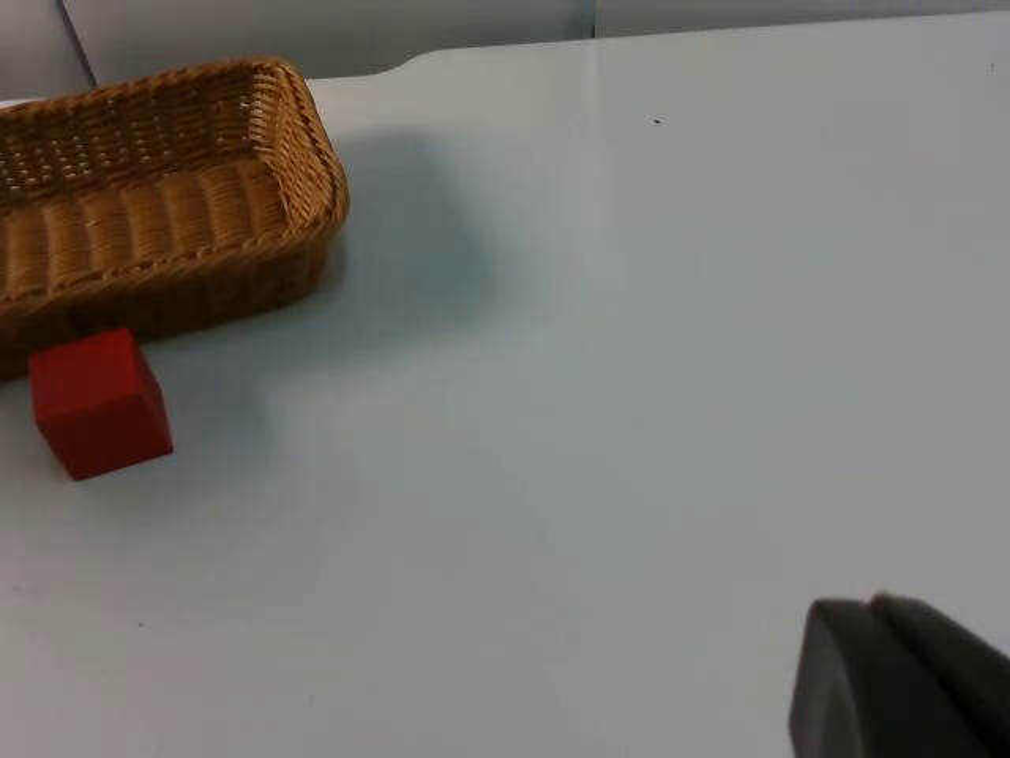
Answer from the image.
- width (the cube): 0.06 m
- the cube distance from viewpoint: 0.46 m
